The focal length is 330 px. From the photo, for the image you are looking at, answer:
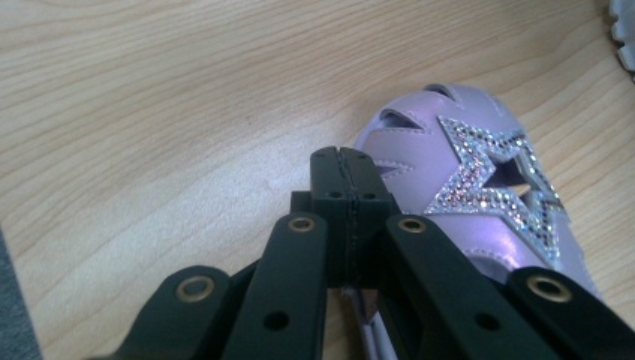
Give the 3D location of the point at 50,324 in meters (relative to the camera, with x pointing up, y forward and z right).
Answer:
(-0.047, 0.105, -0.087)

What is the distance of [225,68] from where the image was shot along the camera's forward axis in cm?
14.0

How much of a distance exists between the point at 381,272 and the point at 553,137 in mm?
132

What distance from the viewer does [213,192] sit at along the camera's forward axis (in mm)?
125

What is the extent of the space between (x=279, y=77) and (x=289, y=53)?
0.045ft

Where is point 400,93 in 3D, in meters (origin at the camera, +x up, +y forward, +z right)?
(0.040, 0.150, 0.039)

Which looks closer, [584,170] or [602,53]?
[584,170]

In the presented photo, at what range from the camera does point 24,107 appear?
12.3 centimetres

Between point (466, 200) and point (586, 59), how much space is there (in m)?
0.162

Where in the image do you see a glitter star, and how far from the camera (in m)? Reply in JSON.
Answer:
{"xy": [479, 176], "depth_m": 0.081}

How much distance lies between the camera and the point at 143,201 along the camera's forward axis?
0.120 meters

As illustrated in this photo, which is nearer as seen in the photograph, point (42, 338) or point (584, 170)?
point (42, 338)

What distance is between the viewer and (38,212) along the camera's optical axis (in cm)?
11.3

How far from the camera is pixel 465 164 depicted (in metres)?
0.083

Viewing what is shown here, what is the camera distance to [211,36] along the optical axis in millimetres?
143

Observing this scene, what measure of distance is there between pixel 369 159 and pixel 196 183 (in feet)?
0.222

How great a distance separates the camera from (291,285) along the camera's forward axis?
0.058 m

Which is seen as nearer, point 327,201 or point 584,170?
point 327,201
